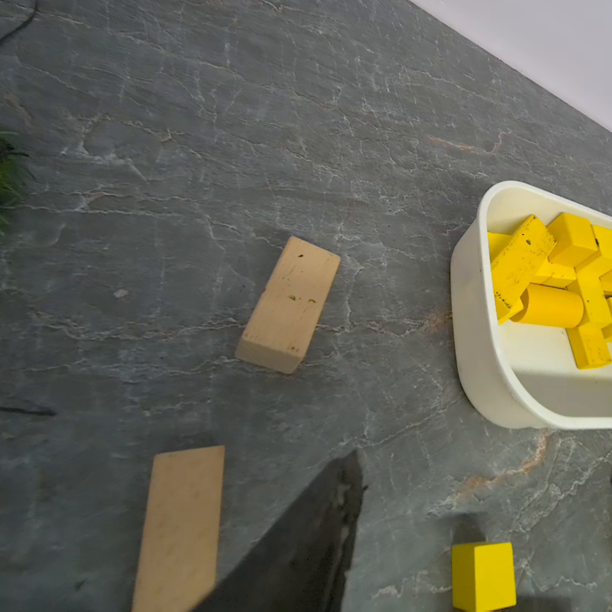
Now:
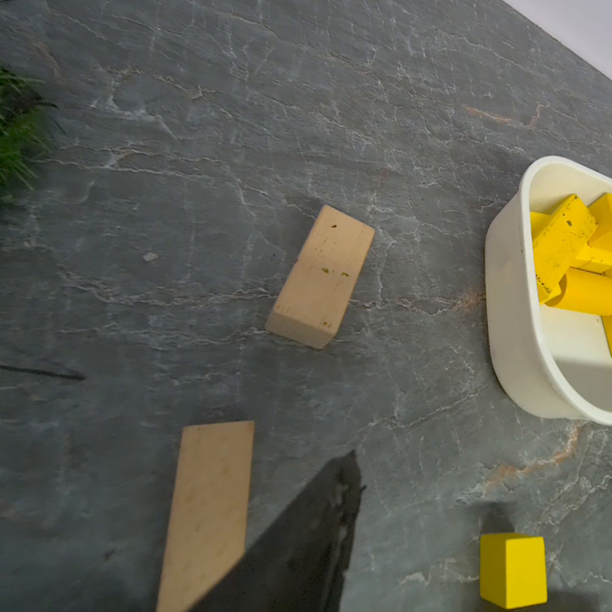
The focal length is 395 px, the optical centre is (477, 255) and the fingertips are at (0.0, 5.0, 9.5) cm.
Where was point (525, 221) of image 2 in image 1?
[483, 242]
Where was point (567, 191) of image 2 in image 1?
[525, 212]
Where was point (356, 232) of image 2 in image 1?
[322, 260]
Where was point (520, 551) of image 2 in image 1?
[489, 557]
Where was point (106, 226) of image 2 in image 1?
[76, 266]
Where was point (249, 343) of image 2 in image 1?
[219, 371]
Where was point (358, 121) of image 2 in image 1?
[324, 155]
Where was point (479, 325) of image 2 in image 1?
[446, 343]
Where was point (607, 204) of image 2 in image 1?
[563, 223]
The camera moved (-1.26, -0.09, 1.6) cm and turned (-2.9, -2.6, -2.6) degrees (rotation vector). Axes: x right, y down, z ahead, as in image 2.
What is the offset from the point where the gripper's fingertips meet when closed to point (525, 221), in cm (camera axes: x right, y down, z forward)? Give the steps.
Same point in image 1: (483, 242)
Lens distortion: small
Without the rotation = (483, 242) rotated by (2.9, 2.6, 2.6) degrees = (502, 223)
Parallax in x = 502 − 525 = -23 px
Pixels from centre = 502 − 477 = 25 px
Depth = (focal length × move right − pixels from centre × move ahead) ÷ parallax = (395 × (-1.26) − 25 × 1.6) ÷ (-23) = (-497.7 − 40) ÷ (-23) = -537.7 ÷ (-23) = 23.4 cm
Right of the camera = (x − centre x) × depth ÷ focal length = (525 − 477) × 23.4 ÷ 395 = 2.8 cm
Down from the camera = (y − centre y) × depth ÷ focal length = (221 − 255) × 23.4 ÷ 395 = -2.0 cm
Offset = (right, down, depth) − fingertips = (2.8, -2.0, 23.4) − (0.0, 5.0, 9.5) = (2.8, -7.0, 13.9) cm
Between the fingers? no
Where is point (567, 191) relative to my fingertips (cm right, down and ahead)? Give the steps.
Same point in image 1: (525, 212)
Lens distortion: small
Without the rotation = (525, 212) rotated by (2.9, 2.6, 2.6) degrees = (546, 194)
Parallax in x = 546 − 567 = -21 px
Pixels from centre = 546 − 477 = 69 px
Depth = (focal length × move right − pixels from centre × move ahead) ÷ parallax = (395 × (-1.26) − 69 × 1.6) ÷ (-21) = (-497.7 − 110.4) ÷ (-21) = -608.1 ÷ (-21) = 29.0 cm
Right of the camera ≈ 6.6 cm
Down from the camera ≈ -4.4 cm
Offset = (right, down, depth) − fingertips = (6.6, -4.4, 29.0) − (0.0, 5.0, 9.5) = (6.6, -9.4, 19.5) cm
Between the fingers? no
